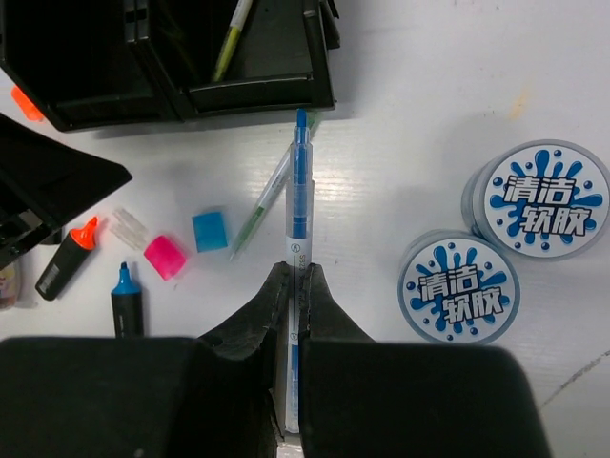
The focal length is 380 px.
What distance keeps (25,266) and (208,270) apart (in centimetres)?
20.4

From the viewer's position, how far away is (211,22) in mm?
303

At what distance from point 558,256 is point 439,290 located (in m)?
0.061

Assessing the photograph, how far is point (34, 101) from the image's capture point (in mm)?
291

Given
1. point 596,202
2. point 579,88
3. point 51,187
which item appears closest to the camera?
point 596,202

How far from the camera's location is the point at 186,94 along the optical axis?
0.268 metres

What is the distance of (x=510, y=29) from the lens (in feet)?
0.835

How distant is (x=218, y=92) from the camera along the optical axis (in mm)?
267

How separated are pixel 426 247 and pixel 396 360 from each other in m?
0.183

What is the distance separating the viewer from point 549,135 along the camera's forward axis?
0.822 feet

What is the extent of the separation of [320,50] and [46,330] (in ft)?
1.209

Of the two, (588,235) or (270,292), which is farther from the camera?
(588,235)

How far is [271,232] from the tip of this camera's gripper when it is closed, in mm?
157

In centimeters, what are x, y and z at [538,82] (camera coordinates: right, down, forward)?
(15.3, -9.8, 25.1)

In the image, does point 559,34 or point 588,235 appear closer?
point 588,235

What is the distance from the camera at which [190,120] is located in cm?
28.8

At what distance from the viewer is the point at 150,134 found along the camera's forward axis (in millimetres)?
329

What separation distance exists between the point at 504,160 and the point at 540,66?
106 millimetres

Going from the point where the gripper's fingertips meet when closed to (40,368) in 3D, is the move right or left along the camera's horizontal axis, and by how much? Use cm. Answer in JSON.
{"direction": "left", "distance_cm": 1.8}

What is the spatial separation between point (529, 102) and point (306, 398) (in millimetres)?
285

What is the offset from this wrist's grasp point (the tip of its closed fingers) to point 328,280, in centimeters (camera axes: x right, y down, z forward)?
(1.7, 2.3, 14.3)

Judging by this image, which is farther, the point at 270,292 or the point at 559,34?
the point at 559,34

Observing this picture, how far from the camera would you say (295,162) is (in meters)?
0.133

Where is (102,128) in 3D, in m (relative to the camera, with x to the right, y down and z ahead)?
(-0.176, -0.082, 0.309)

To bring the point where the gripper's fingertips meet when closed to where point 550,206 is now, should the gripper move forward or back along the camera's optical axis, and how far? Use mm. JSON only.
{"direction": "forward", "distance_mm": 42}

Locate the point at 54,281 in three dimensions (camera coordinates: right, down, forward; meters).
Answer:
(-0.242, 0.052, 0.346)

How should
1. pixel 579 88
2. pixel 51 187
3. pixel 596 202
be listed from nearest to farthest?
pixel 596 202 < pixel 51 187 < pixel 579 88
